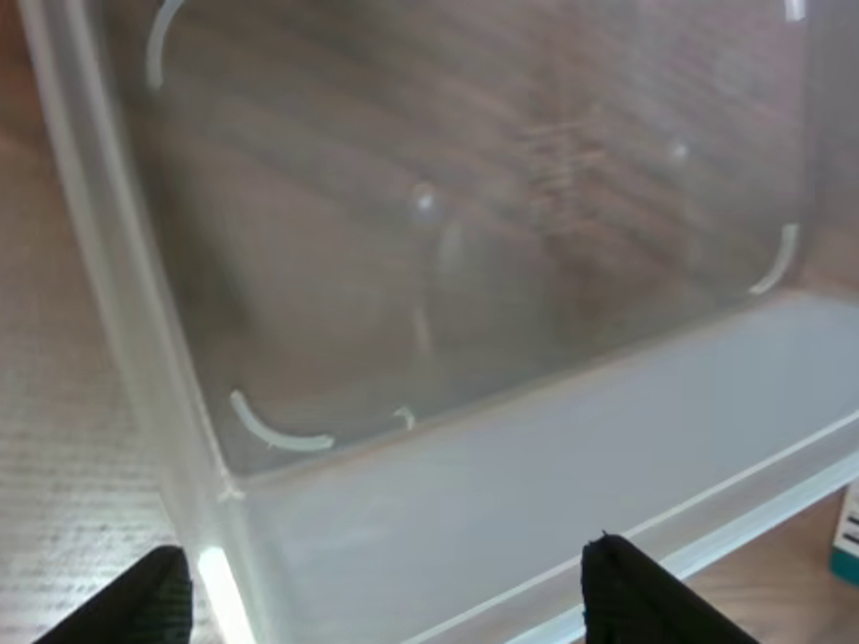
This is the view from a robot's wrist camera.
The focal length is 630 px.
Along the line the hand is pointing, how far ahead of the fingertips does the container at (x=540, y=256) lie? 16.3cm
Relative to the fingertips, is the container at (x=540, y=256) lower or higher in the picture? higher
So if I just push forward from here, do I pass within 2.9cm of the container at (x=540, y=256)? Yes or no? no
